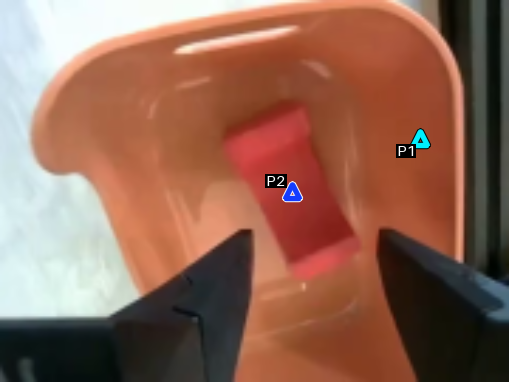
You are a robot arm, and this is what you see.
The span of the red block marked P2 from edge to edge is 3.0 cm.
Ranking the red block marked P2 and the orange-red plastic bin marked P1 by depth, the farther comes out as the red block.
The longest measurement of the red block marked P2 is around 7.1 cm.
